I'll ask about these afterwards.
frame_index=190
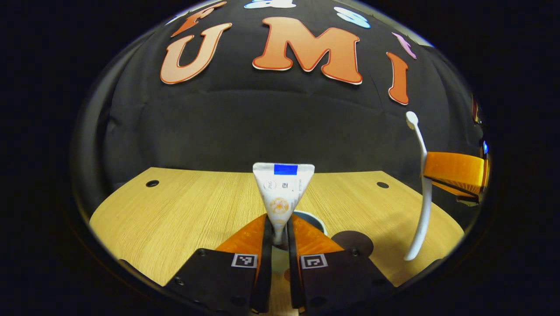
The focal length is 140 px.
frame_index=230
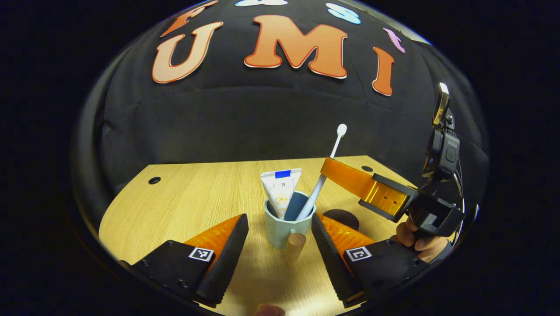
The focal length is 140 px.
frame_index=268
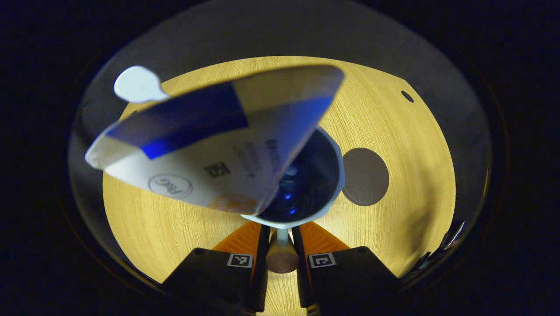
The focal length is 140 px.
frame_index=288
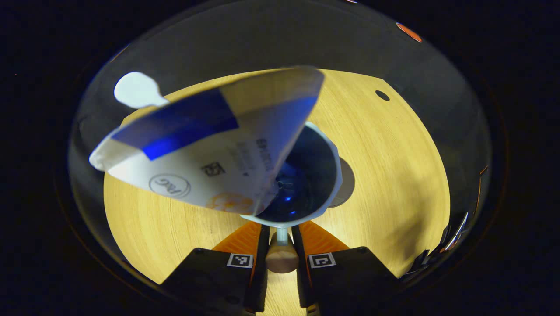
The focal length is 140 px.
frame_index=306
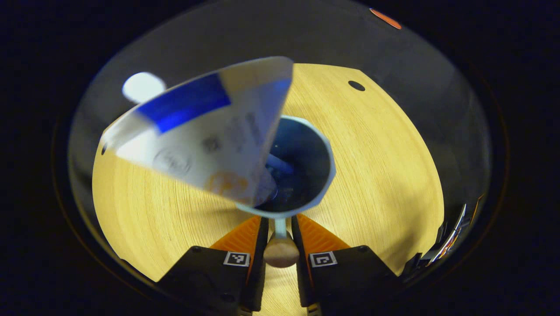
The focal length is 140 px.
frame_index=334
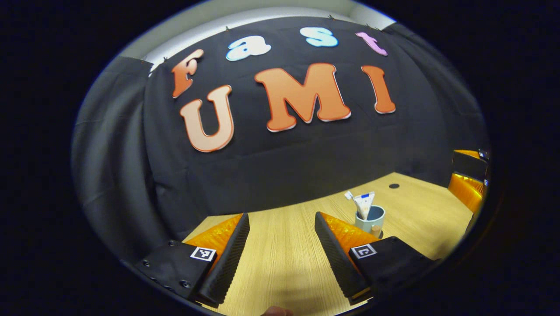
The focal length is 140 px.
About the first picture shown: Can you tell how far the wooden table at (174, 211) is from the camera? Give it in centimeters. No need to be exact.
24 cm
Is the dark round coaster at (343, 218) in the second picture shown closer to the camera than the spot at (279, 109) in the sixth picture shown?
yes
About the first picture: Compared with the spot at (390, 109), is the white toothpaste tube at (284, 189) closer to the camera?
yes
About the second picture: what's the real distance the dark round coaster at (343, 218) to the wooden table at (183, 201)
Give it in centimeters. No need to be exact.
40 cm
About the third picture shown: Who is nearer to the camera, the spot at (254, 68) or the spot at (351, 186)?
the spot at (351, 186)
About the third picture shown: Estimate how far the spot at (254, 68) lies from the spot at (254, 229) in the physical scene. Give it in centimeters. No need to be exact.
35 cm
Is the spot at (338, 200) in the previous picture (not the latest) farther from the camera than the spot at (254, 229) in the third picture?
yes
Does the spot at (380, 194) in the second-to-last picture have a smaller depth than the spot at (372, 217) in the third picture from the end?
yes
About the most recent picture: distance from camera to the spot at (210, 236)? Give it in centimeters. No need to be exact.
9 cm
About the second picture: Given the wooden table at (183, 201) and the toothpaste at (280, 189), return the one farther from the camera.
the wooden table
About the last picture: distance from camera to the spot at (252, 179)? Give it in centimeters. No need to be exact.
54 cm
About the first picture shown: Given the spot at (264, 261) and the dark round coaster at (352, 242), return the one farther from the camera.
the dark round coaster at (352, 242)
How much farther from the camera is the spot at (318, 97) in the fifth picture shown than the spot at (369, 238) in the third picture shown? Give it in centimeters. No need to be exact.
12 cm
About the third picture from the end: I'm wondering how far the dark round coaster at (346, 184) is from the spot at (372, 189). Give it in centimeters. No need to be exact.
8 cm
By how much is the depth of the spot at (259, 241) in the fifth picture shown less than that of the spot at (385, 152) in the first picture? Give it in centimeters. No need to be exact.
38 cm
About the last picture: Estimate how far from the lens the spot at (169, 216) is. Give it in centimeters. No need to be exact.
49 cm
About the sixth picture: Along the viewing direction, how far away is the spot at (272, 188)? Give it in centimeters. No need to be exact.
55 cm
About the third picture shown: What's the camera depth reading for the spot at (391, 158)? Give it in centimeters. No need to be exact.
20 cm
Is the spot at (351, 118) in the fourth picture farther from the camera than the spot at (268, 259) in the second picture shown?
yes
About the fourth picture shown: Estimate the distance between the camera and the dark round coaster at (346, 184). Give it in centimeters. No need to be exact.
28 cm
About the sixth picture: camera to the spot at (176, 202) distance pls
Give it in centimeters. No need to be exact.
50 cm
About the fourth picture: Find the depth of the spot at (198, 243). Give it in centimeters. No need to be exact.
22 cm
